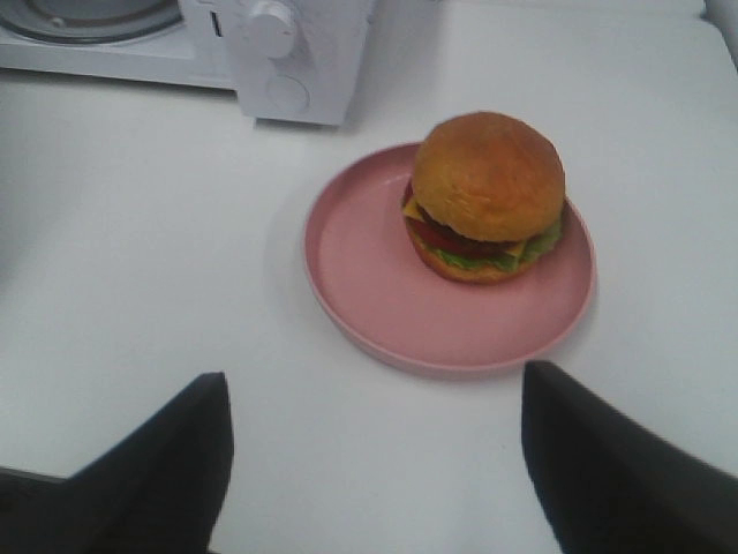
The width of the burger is 113 mm.
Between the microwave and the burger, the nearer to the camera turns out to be the burger.
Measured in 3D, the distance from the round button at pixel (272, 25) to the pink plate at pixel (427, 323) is 242 mm.
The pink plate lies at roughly 406 mm from the camera.
